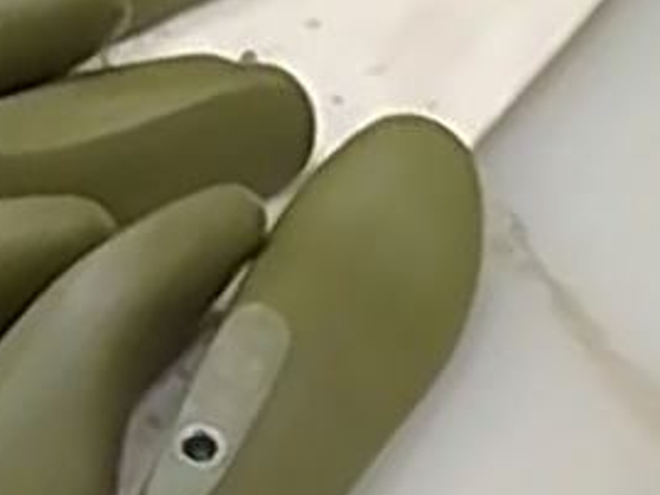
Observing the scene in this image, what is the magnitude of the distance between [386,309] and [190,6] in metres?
0.259

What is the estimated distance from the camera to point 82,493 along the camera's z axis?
0.582 meters

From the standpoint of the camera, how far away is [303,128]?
0.732 m

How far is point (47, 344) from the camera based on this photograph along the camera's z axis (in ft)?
1.958

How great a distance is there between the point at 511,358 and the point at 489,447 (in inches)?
1.73

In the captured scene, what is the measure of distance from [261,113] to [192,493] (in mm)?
223

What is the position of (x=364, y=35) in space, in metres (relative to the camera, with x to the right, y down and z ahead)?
(0.016, -0.101, 0.818)

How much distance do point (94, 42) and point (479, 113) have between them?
0.177 metres

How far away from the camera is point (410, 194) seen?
26.31 inches

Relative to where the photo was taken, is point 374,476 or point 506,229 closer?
point 374,476

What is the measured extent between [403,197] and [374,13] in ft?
0.615

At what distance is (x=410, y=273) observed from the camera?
0.643 m

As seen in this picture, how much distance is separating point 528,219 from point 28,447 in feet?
0.831

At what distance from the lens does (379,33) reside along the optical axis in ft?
2.681

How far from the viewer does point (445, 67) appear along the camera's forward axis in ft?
2.616

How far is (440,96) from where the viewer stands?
78.0 cm

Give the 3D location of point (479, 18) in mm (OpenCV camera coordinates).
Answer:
(71, -109, 818)

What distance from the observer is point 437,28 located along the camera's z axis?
0.817 meters

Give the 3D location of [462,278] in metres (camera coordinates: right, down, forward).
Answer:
(0.051, 0.012, 0.662)
